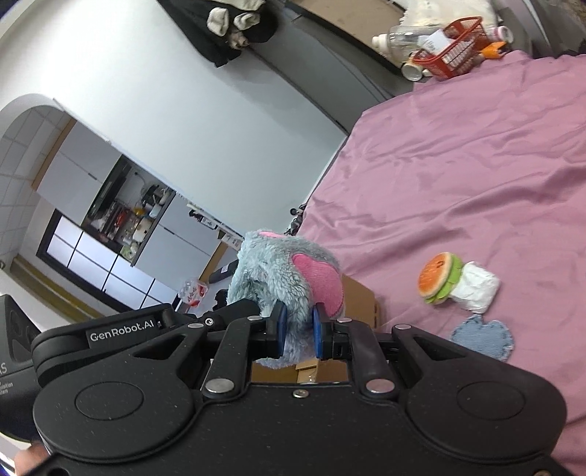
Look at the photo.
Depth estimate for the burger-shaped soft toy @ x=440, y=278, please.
around 0.8 ft
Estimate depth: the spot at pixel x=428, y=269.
around 0.8 ft
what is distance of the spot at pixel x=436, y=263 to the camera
around 0.8 ft
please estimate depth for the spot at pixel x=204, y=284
around 7.8 ft
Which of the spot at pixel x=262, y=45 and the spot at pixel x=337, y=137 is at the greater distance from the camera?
the spot at pixel x=337, y=137
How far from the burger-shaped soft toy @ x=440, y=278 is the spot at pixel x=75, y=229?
around 10.7 ft
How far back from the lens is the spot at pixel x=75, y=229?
around 7.3 ft
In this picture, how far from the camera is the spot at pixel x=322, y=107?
around 5.1 ft
